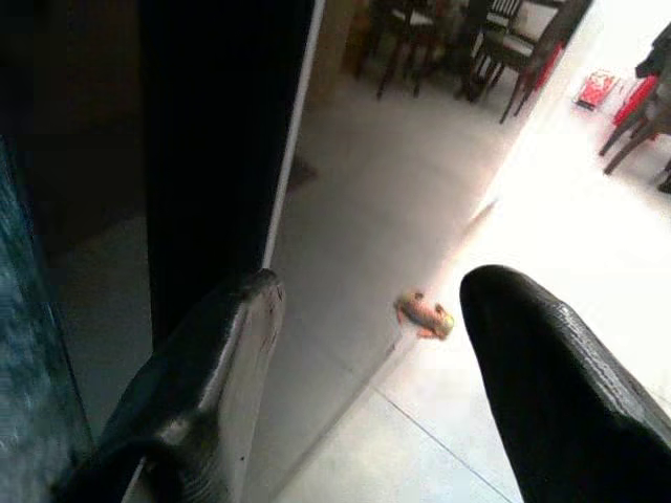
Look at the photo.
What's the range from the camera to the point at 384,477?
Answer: About 78.1 centimeters from the camera.
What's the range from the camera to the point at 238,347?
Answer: About 6.9 centimeters from the camera.
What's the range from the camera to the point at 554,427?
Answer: About 6.6 centimeters from the camera.
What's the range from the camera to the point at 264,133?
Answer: About 12.6 centimeters from the camera.
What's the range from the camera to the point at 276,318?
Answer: About 10.2 centimeters from the camera.
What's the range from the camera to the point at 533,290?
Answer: About 8.3 centimeters from the camera.
